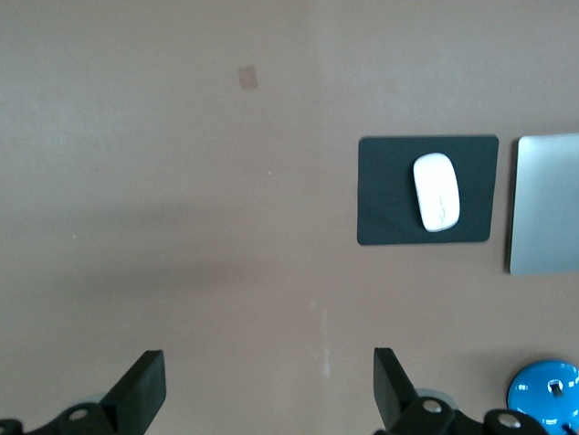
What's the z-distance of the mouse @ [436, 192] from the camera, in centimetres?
~51.4 centimetres

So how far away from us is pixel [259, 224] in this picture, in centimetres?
~53.2 centimetres

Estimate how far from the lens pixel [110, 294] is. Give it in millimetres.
~552 millimetres

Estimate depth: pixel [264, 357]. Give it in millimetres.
~583 millimetres

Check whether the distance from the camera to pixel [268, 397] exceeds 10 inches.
Yes

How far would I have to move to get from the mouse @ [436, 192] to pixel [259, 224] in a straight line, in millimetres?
~265 millimetres

